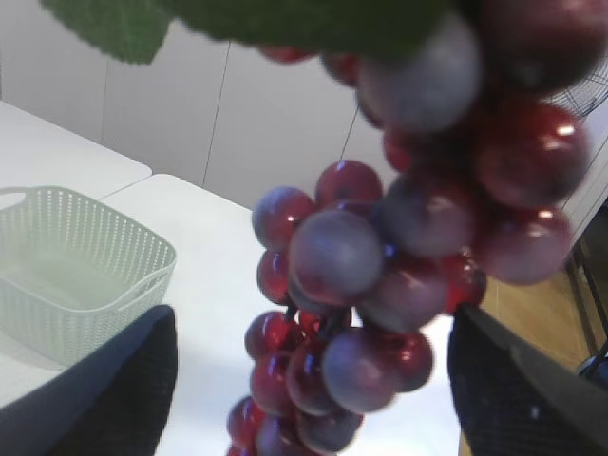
For the fingers to line up with the grapes seen at (361, 275), the hand should shift 0.9 centimeters to the right.
Measured in the wrist cam image, the grapes seen at (361, 275)'s vertical distance from the end effector's aim line is 2.8 centimeters up.
